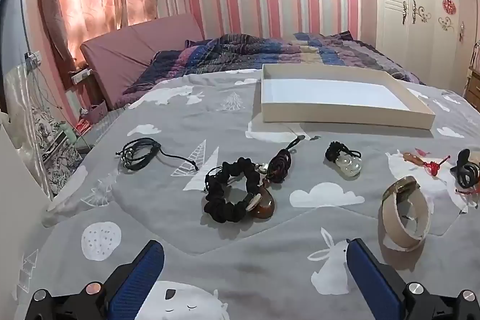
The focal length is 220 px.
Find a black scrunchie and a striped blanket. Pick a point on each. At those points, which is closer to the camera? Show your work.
Black scrunchie: at (222, 211), depth ≈ 21.0 cm
Striped blanket: at (234, 52), depth ≈ 165.2 cm
Compare the depths: 21.0 < 165.2
Answer: black scrunchie
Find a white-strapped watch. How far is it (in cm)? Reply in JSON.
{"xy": [406, 188], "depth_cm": 18.9}
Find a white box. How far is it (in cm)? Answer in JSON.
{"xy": [296, 92], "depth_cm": 42.7}
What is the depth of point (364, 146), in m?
0.288
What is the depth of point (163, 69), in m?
1.472
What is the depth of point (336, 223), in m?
0.204
